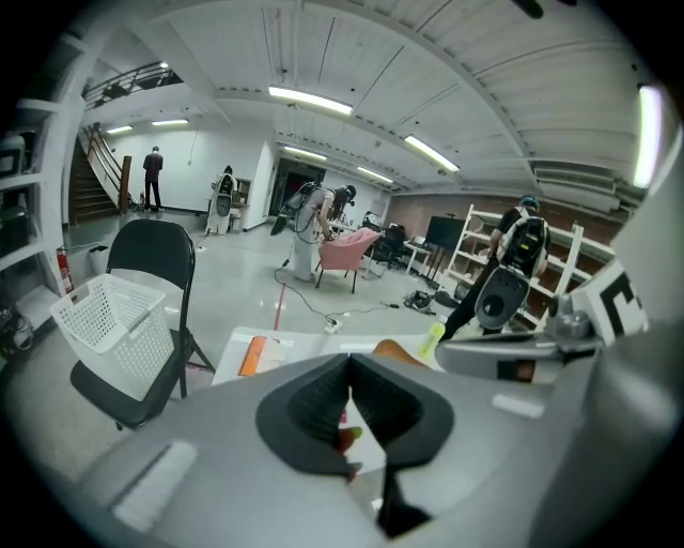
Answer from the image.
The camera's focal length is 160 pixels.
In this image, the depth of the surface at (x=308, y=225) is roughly 1.87 m.
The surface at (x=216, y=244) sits 2.34 m from the camera.
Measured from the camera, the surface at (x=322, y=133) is 3.22 m away.
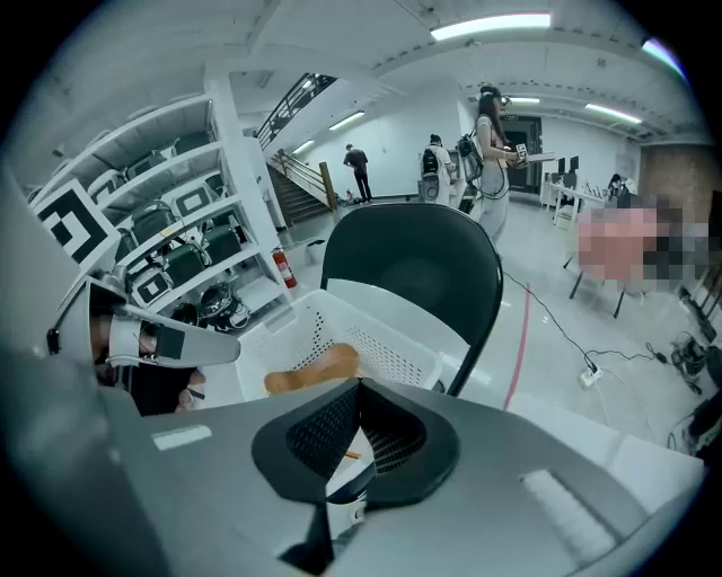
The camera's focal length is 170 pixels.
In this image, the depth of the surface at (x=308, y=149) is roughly 4.67 m.
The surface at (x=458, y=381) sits 0.25 m from the camera.
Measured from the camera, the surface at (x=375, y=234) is 0.36 m away.
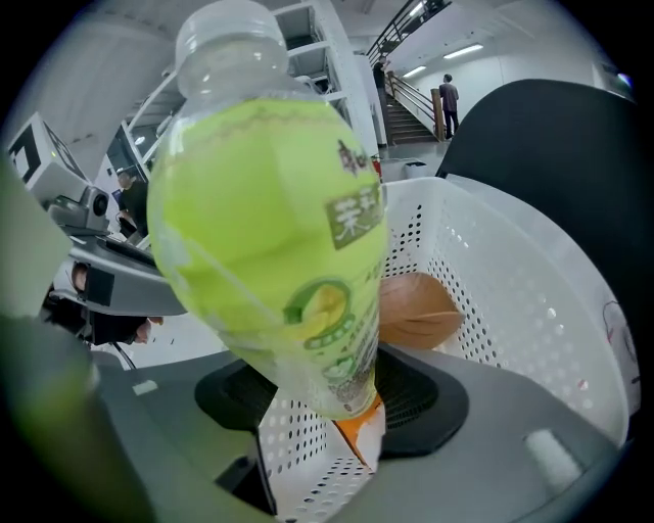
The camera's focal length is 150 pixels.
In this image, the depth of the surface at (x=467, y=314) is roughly 0.17 m.
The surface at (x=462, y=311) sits 0.18 m from the camera.
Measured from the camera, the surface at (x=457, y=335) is 0.19 m away.
